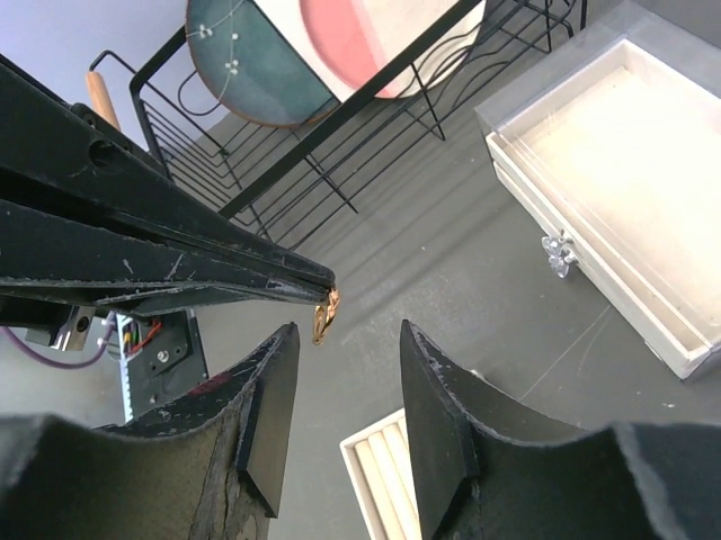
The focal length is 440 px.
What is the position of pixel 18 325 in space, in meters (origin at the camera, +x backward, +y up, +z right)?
(-0.144, -0.017, -0.113)

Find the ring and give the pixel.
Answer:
[326, 316]

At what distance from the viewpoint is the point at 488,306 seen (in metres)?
0.393

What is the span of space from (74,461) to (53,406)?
723 millimetres

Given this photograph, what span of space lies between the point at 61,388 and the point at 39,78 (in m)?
0.436

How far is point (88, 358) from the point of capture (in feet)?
2.002

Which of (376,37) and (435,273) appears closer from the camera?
(435,273)

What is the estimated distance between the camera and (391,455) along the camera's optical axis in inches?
14.50

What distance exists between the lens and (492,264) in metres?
0.405

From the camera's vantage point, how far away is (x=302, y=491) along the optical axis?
407mm

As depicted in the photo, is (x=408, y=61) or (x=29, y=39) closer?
(x=408, y=61)

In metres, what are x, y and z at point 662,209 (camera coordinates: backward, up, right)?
(-0.316, 0.046, 0.219)

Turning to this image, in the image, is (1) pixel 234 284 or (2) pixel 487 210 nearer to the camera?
(1) pixel 234 284

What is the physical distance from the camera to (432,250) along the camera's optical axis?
0.440m

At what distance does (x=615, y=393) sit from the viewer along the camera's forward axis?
0.325 metres

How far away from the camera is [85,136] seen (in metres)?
0.109

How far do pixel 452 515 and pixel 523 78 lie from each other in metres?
0.352

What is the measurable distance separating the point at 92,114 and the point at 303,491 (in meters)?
0.367
